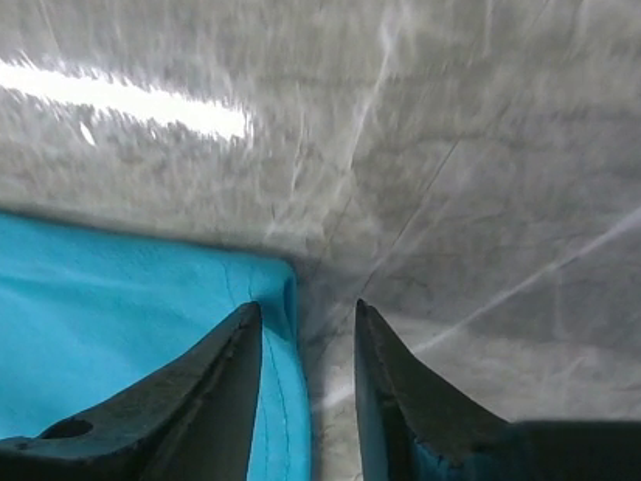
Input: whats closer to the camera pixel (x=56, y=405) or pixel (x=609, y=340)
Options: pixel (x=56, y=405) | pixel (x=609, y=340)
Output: pixel (x=609, y=340)
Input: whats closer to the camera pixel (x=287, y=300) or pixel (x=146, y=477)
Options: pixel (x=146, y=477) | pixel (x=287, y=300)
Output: pixel (x=146, y=477)
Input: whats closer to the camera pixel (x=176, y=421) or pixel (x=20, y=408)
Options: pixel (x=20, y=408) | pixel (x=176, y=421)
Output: pixel (x=176, y=421)
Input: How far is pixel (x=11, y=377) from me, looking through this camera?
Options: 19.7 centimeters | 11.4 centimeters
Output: 19.7 centimeters
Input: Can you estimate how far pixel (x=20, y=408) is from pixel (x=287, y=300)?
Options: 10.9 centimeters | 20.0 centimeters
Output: 10.9 centimeters
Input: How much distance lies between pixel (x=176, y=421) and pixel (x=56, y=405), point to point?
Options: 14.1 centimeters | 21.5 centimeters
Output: 14.1 centimeters
